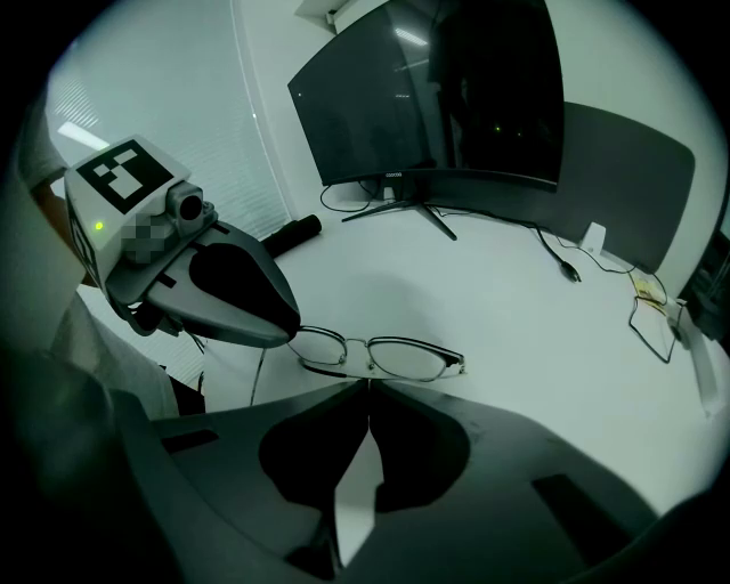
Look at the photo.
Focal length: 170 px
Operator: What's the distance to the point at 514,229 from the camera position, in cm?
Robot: 28.4 cm
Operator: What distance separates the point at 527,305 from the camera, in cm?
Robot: 15.6 cm
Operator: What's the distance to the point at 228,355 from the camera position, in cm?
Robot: 19.4 cm
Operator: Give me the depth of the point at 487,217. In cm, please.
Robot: 34.5 cm
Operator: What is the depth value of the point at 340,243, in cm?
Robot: 37.6 cm
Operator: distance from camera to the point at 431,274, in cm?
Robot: 23.1 cm
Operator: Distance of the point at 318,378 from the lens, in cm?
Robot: 15.2 cm
